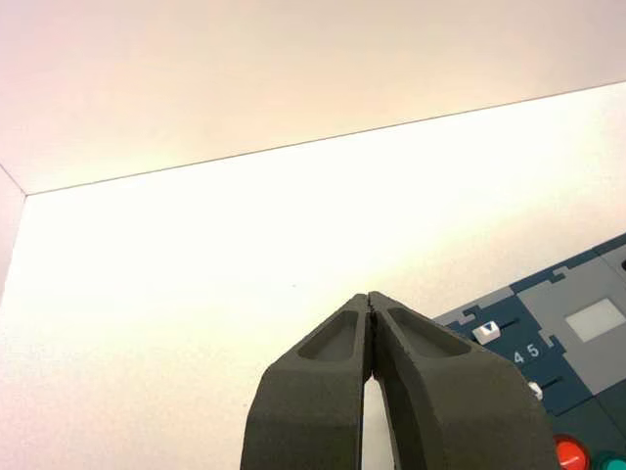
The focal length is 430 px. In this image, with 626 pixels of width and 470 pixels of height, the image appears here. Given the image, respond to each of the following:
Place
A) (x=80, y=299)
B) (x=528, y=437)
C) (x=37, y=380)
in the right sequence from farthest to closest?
(x=80, y=299) > (x=37, y=380) > (x=528, y=437)

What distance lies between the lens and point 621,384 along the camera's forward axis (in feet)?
1.035

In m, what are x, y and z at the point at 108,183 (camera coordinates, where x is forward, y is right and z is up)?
(0.626, -0.292, 0.074)

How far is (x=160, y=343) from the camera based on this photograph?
0.469 meters

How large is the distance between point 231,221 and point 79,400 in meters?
0.257

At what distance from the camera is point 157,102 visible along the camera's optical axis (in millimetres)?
551

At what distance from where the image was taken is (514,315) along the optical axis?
35.7 centimetres

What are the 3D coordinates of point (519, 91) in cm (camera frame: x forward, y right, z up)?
(65.6, 33.1, 23.0)

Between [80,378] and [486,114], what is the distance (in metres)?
0.654

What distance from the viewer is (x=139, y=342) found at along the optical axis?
47.2 centimetres

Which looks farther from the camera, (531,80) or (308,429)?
(531,80)

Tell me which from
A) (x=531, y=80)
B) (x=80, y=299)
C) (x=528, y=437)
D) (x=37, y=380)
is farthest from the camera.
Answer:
(x=531, y=80)

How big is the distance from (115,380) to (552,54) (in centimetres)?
72.6

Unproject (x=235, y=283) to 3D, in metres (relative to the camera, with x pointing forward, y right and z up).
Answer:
(0.506, -0.090, -0.057)

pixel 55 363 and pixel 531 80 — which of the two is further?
pixel 531 80

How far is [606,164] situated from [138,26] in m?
0.630

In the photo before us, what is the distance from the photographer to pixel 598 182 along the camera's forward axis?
0.553 metres

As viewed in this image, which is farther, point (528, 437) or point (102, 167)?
point (102, 167)

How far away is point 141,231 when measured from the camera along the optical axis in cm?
56.6

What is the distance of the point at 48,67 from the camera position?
49.5 cm

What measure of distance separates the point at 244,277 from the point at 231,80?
0.826 ft

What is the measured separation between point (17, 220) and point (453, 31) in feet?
2.094

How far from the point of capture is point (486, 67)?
0.610 metres
